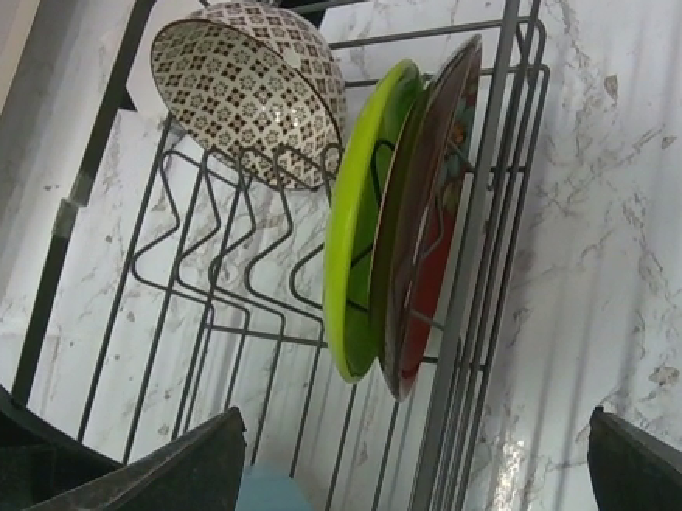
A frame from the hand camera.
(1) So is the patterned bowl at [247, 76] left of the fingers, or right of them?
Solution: Left.
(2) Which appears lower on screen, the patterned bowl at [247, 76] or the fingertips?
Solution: The fingertips.
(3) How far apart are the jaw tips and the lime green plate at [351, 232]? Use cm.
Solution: 9.7 centimeters.
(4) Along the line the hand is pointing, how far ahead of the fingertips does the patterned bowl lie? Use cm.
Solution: 29.4 centimeters.
